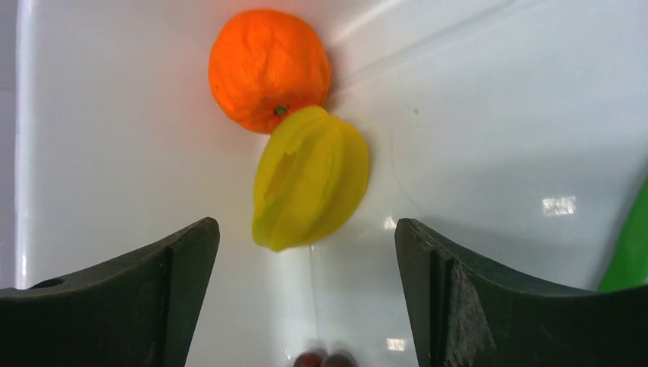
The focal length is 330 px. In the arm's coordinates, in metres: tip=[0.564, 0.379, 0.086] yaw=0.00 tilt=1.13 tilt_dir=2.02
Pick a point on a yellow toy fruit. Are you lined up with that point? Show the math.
Yellow toy fruit: pixel (309, 187)
Going straight down, the gripper lands at: (375, 221)
Gap right in the image ~ -0.013 m
Gap up in the image ~ 0.019 m
Image right, in the arm's axes = (cos(yaw), sin(yaw)) = (cos(0.00), sin(0.00)) = (1.000, 0.000)
Image up, in the arm's axes = (-sin(yaw), cos(yaw)) = (0.000, 1.000)
Move = gap right * image right + gap up * image up = -0.013 * (1.000, 0.000) + 0.019 * (0.000, 1.000) = (-0.013, 0.019) m
Goal = tip + move = (0.564, 0.379) + (-0.013, 0.019) = (0.551, 0.398) m
Distance to move = sqrt((-0.013)**2 + 0.019**2) = 0.023 m
Lined up (within 0.02 m)? 0.023 >= 0.02, so no
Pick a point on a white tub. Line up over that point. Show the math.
White tub: pixel (497, 115)
Going straight down, the gripper lands at: (375, 221)
Gap right in the image ~ 0.067 m
Gap up in the image ~ 0.050 m
Image right, in the arm's axes = (cos(yaw), sin(yaw)) = (cos(0.00), sin(0.00)) = (1.000, 0.000)
Image up, in the arm's axes = (-sin(yaw), cos(yaw)) = (0.000, 1.000)
Move = gap right * image right + gap up * image up = 0.067 * (1.000, 0.000) + 0.050 * (0.000, 1.000) = (0.067, 0.050) m
Goal = tip + move = (0.564, 0.379) + (0.067, 0.050) = (0.631, 0.429) m
Distance to move = sqrt(0.067**2 + 0.050**2) = 0.084 m
Already lined up (within 0.02 m)? 0.084 >= 0.02, so no
